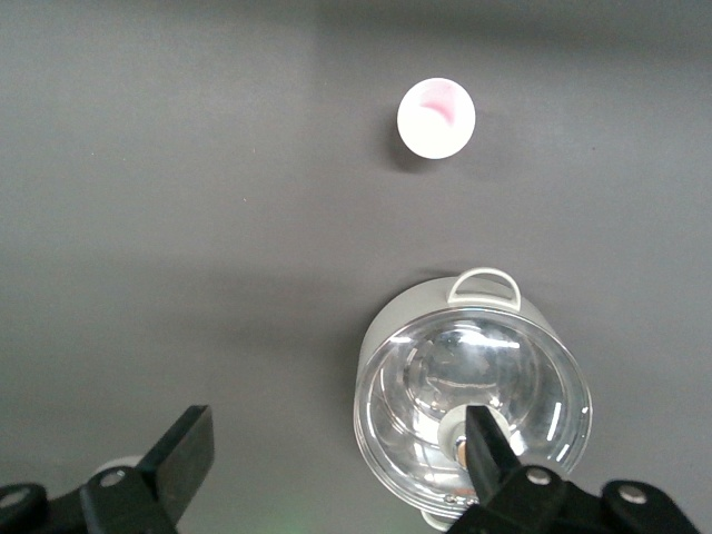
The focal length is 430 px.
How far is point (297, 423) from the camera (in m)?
0.61
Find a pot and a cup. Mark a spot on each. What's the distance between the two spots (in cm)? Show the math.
Pot: at (473, 395), depth ≈ 55.0 cm
Cup: at (435, 117), depth ≈ 50.1 cm
Gap across the image ≈ 34.4 cm
Depth gap = 55.0 - 50.1 = 4.9 cm
Distance = sqrt(gap across the image^2 + depth gap^2) = sqrt(34.4^2 + 4.9^2) = 34.7 cm
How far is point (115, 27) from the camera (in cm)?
51.5
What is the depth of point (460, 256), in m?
0.54
